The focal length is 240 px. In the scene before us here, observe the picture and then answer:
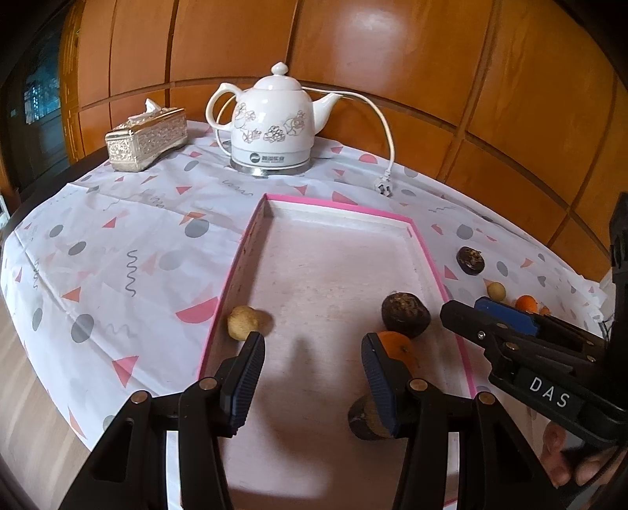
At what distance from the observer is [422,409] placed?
62mm

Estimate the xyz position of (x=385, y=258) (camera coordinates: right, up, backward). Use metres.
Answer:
(0.083, 0.017, -0.260)

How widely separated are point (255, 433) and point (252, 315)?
80 millimetres

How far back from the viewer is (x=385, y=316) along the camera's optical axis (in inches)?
7.44

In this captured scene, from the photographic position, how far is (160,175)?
1.109 feet

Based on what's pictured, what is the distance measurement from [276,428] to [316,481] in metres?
0.045

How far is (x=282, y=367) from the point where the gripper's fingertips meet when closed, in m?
0.047

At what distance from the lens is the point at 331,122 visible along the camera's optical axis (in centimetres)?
43.4

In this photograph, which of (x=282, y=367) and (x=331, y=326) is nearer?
(x=282, y=367)

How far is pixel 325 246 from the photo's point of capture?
257 millimetres

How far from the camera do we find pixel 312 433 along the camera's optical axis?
0.130 metres

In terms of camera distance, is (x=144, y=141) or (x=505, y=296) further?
(x=144, y=141)

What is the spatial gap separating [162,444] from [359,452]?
0.121 metres

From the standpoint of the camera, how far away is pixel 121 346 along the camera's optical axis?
0.141 meters

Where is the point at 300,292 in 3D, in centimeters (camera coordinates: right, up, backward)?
(-0.9, -1.6, -20.9)

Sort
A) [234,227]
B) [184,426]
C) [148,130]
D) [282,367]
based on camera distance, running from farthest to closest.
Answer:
[148,130]
[234,227]
[282,367]
[184,426]

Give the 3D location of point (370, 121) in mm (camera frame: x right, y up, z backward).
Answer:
(120, 309, -410)

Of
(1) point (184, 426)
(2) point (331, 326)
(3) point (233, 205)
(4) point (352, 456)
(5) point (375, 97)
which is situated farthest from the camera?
(5) point (375, 97)

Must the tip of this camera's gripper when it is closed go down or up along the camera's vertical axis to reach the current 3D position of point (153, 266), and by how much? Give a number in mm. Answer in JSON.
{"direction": "up", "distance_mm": 42}

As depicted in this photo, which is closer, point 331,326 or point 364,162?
point 331,326

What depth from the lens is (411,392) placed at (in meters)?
0.071

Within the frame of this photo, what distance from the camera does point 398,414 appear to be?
65 millimetres

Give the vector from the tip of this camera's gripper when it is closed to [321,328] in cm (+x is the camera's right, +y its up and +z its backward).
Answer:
(0.8, -0.8, -5.6)

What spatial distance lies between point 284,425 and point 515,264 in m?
0.455

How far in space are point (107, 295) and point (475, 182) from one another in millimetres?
642

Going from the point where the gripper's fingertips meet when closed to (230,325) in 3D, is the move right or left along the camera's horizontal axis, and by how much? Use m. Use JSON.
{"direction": "left", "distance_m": 0.054}

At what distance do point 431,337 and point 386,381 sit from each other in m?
0.144
